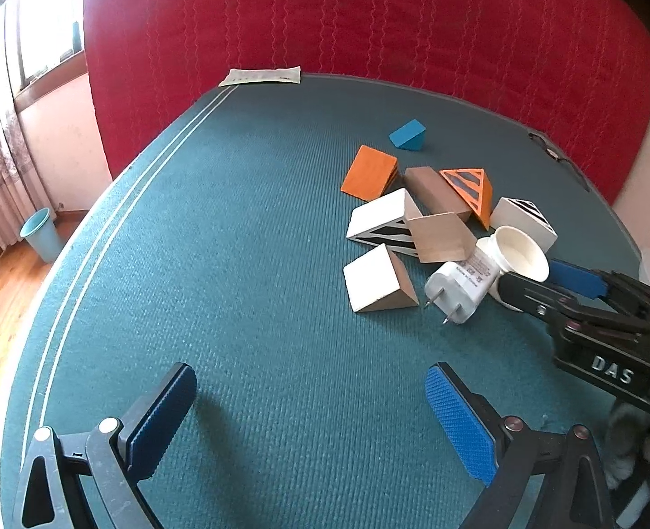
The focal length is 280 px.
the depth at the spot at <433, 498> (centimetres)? 8.3 cm
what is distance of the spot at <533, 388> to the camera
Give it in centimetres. 11.8 cm
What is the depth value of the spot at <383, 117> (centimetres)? 33.0 cm
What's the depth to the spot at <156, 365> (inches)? 4.4 in
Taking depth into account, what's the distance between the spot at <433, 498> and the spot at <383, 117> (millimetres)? 386 mm
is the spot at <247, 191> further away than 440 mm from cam nope
